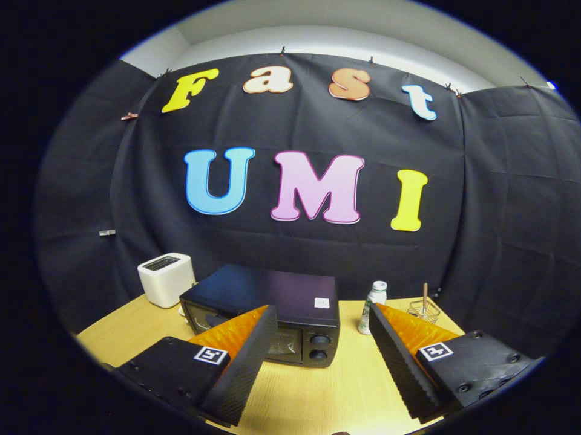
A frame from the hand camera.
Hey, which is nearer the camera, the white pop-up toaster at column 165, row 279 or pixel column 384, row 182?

The white pop-up toaster at column 165, row 279.

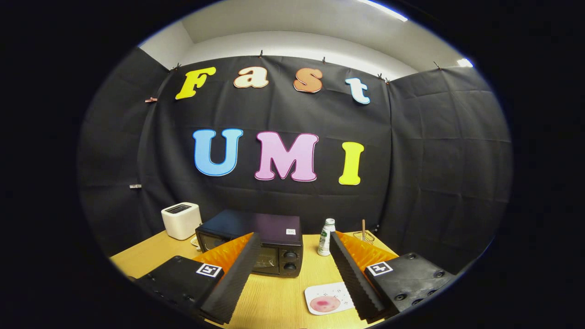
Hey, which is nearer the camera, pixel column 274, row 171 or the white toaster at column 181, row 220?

The white toaster at column 181, row 220.

